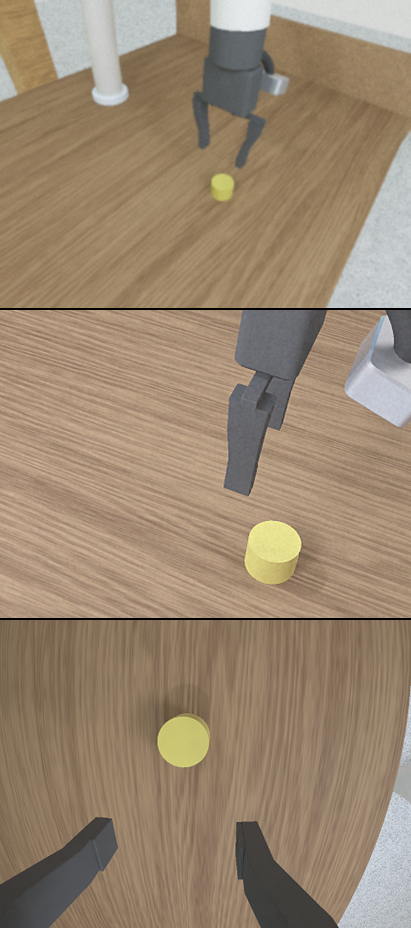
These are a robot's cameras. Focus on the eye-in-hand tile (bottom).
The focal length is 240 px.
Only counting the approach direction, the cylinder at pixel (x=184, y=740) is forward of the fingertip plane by 8.9 cm.
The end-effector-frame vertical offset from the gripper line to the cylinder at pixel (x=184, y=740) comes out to 3.2 cm up.
